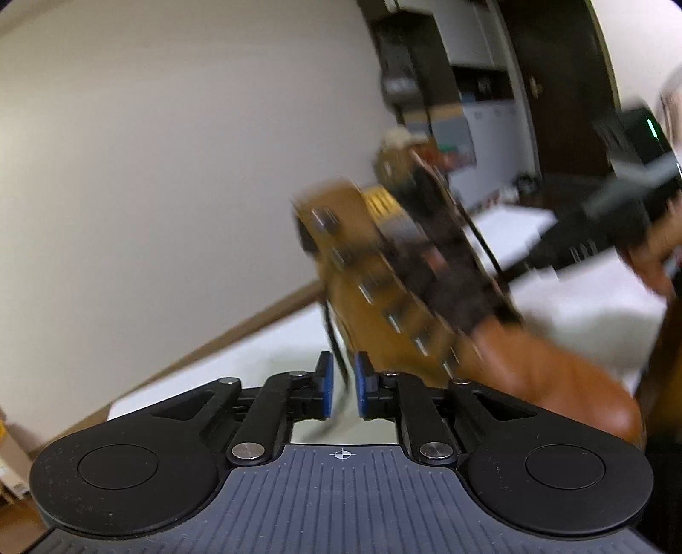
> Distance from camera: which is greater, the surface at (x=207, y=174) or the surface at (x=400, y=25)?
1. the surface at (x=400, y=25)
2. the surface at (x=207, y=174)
1
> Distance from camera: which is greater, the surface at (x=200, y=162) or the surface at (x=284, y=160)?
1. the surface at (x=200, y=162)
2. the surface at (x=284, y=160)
2
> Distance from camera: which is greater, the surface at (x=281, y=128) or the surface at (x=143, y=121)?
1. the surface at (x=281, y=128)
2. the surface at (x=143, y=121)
1
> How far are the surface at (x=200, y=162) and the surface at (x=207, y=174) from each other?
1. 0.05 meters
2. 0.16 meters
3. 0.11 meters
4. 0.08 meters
4
